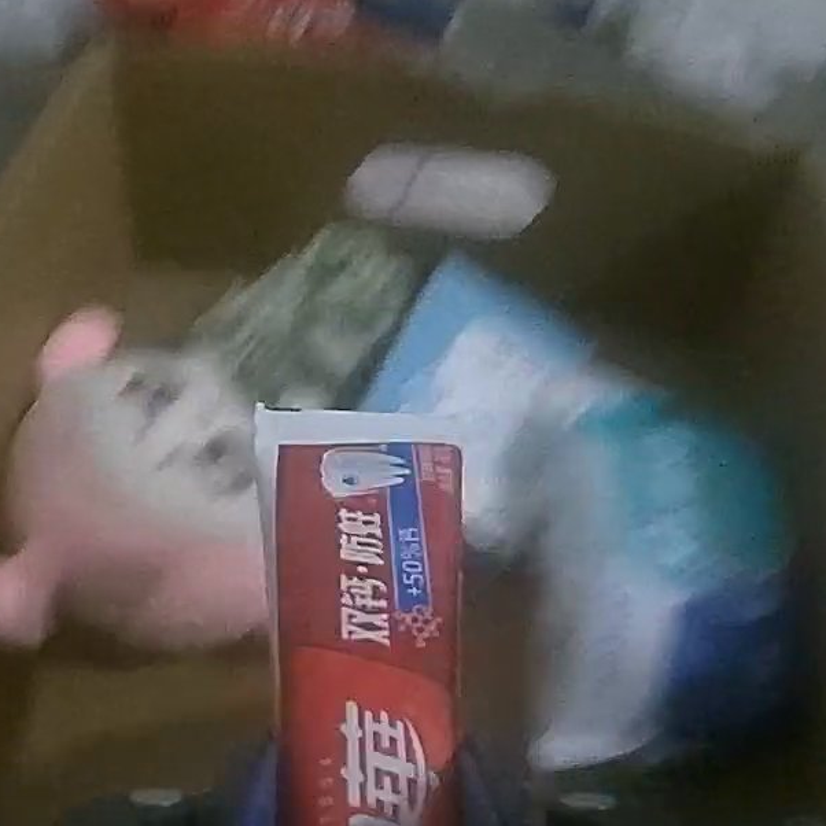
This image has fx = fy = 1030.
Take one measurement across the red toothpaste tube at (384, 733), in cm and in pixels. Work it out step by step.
Actual size ≈ 2.7 cm
Opposite edges: (279, 735), (459, 732)
Size in the image = √((459 - 279)² + (735 - 732)²) = 180 px
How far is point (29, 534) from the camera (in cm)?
28.9
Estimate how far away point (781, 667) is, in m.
0.299
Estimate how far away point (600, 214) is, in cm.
40.4
